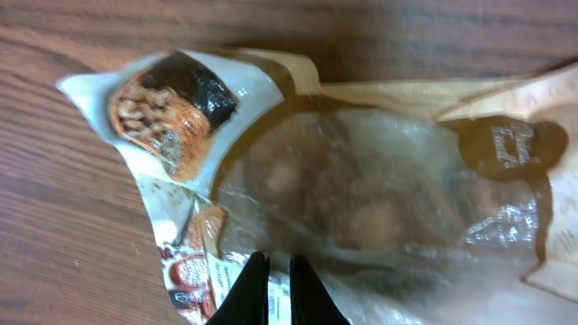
alignment offset from the gripper axis to the packet = 0.9in to the right, 0.8in up
the packet offset from the gripper tips along pointing direction = 0.8in
